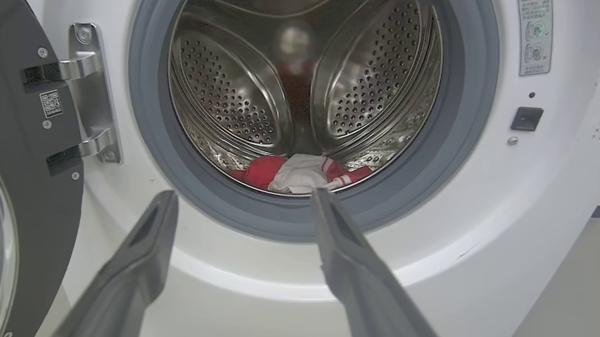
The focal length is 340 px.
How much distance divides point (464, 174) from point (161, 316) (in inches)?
16.72

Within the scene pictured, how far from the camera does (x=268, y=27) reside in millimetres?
656

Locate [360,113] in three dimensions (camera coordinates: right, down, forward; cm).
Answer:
(12.6, -11.7, 75.2)

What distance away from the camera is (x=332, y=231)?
0.298 ft

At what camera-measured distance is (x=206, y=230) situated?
40.6 cm

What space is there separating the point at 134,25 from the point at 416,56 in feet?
1.887

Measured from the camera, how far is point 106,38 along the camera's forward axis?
0.298 meters

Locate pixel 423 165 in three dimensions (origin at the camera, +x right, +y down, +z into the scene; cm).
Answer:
(12.8, -0.3, 37.6)

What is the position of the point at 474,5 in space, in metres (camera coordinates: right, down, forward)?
(0.139, -0.131, 0.295)

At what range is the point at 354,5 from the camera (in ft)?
2.143

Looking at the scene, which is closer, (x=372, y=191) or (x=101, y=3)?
(x=101, y=3)

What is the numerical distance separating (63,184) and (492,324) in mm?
531

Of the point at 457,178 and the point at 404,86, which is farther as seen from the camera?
the point at 404,86

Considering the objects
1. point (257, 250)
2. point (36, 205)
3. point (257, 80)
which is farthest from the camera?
point (257, 80)

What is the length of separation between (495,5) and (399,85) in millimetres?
441

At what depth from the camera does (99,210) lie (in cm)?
36.6

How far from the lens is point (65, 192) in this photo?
28.9cm

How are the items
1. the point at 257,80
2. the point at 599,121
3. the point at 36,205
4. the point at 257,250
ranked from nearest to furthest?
the point at 36,205, the point at 599,121, the point at 257,250, the point at 257,80

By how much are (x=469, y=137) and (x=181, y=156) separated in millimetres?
295

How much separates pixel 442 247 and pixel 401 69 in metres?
0.427

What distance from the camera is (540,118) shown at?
34.5cm

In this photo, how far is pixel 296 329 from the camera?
1.530 feet

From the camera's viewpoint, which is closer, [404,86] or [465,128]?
[465,128]
